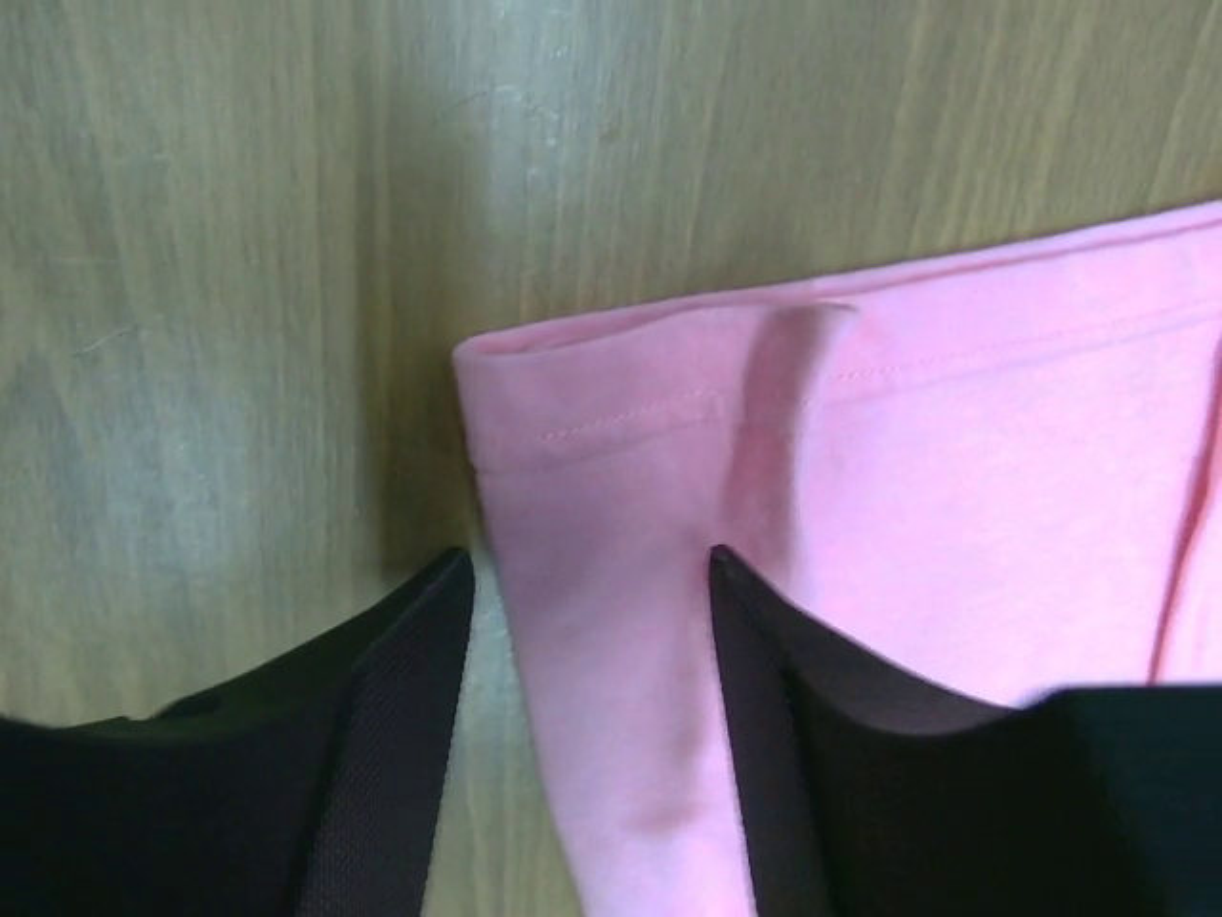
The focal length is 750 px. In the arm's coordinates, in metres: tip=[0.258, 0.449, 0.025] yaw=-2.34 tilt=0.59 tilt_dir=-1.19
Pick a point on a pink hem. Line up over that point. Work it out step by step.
Pink hem: pixel (611, 631)
Where the gripper would land: (576, 543)
Error right in the picture ≈ 0.008 m
Error up in the picture ≈ -0.023 m
Picture right, in the arm's axes = (cos(yaw), sin(yaw)) = (cos(-2.34), sin(-2.34)) = (-0.696, -0.718)
Picture up, in the arm's axes = (-sin(yaw), cos(yaw)) = (0.718, -0.696)
Move = error right * picture right + error up * picture up = 0.008 * (-0.696, -0.718) + (-0.023) * (0.718, -0.696) = (-0.022, 0.010) m
New position = tip + move = (0.258, 0.449) + (-0.022, 0.010) = (0.236, 0.459) m
Length of the move = sqrt((-0.022)^2 + 0.010^2) = 0.024 m
Lined up already (within 0.02 m)? 0.024 >= 0.02, so no
